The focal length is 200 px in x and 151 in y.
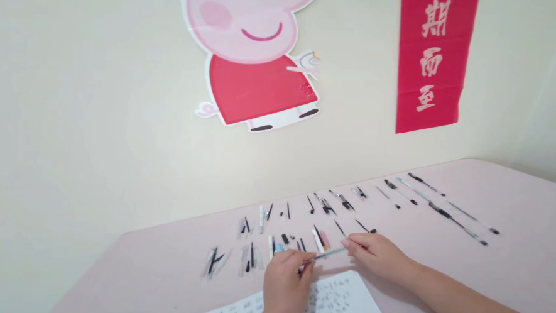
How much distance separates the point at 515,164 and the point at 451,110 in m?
0.415

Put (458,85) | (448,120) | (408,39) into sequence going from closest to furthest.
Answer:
1. (408,39)
2. (458,85)
3. (448,120)

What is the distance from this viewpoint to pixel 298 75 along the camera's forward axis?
43.6 centimetres

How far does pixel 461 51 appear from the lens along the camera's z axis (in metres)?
0.435

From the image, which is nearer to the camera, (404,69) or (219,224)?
(404,69)

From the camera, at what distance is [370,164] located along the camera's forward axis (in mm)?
622

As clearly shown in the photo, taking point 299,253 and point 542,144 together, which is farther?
point 542,144

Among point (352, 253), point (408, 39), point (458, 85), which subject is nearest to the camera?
point (352, 253)

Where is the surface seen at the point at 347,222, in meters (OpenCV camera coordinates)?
(0.175, 0.219, 0.489)

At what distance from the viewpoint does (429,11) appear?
1.259 ft

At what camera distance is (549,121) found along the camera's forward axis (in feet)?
1.752

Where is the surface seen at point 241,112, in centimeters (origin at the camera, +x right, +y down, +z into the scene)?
(-8.4, -14.1, 47.5)

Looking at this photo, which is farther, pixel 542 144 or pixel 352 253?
pixel 542 144

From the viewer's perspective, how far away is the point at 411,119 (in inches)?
20.98

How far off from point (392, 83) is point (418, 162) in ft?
1.247

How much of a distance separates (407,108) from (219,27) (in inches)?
20.53

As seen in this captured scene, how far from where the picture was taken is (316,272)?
0.389 meters

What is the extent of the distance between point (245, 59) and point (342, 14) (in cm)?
24.1

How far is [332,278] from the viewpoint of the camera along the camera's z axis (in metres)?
0.368

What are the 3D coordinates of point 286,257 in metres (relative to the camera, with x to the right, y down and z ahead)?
(0.017, 0.232, 0.357)

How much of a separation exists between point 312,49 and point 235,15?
0.166 m

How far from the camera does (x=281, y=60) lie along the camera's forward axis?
41.5cm

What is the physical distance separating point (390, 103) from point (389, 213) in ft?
1.282
